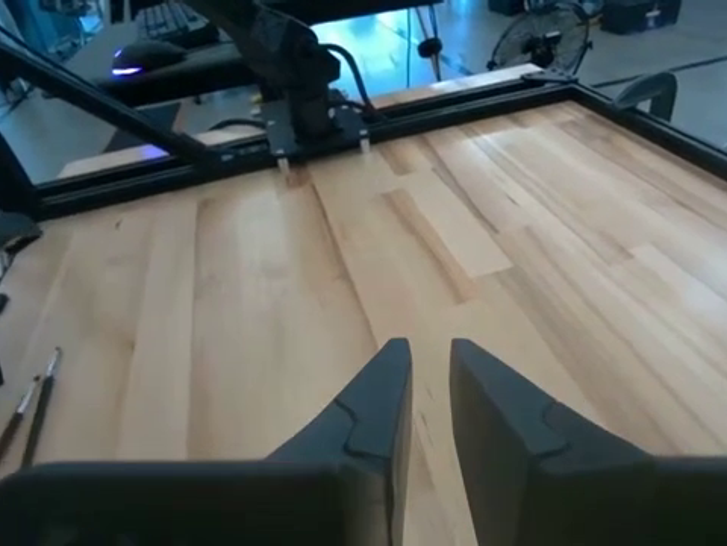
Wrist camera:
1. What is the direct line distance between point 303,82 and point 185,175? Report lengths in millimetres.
~184 millimetres
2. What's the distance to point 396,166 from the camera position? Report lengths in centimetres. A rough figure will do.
About 59 centimetres.
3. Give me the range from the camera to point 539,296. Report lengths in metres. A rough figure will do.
Depth: 0.38 metres.
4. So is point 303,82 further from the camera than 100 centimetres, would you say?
No.
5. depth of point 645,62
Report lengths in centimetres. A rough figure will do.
Approximately 300 centimetres.
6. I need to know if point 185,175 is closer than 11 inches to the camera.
No.
